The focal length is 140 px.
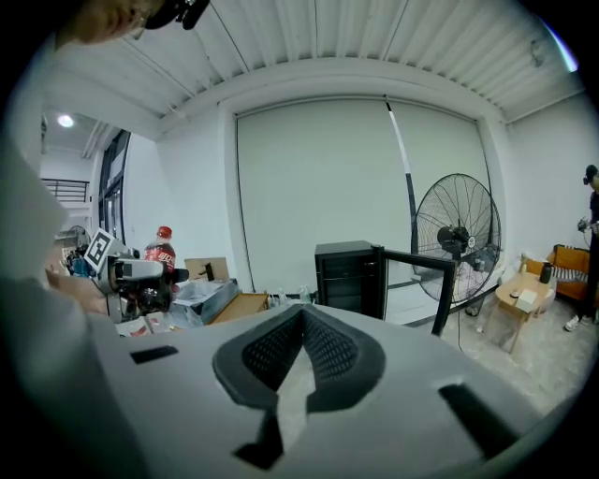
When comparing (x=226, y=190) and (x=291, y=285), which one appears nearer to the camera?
(x=226, y=190)

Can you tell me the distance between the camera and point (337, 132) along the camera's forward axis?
47.94 inches

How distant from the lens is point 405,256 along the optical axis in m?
0.549

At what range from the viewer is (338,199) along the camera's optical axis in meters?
1.291

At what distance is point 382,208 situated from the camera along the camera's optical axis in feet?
4.096

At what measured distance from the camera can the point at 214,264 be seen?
1.246 m

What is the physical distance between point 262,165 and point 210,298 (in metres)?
1.301

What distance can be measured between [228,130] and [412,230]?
7.200 ft

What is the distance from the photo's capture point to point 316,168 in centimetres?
128.3

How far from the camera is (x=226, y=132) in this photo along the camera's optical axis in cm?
118.3

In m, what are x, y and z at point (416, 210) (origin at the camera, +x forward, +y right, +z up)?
(1.193, 1.161, 0.273)

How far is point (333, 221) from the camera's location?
1.318 m

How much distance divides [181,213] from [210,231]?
47.7 cm

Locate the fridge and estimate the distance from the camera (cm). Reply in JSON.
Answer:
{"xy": [348, 275], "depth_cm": 86.4}

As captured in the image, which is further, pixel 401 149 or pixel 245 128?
pixel 245 128

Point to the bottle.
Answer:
[162, 250]

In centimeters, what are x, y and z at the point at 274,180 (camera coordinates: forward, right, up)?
(134.1, -26.8, 56.8)

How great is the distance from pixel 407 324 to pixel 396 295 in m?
0.332

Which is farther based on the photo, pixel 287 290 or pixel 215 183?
pixel 287 290
